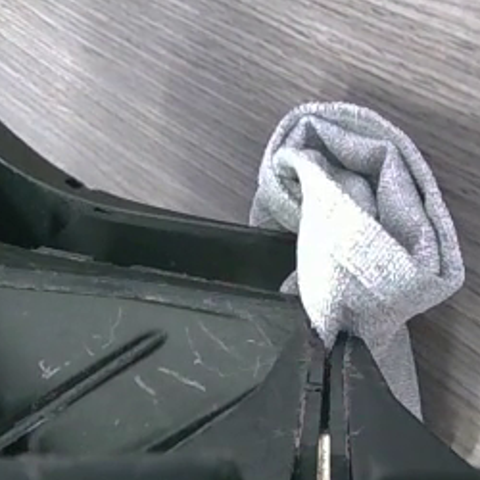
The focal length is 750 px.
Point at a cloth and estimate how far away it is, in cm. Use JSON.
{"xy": [344, 183], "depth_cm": 15.5}
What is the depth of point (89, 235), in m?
0.171
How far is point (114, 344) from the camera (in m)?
0.153
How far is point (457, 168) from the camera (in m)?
0.177
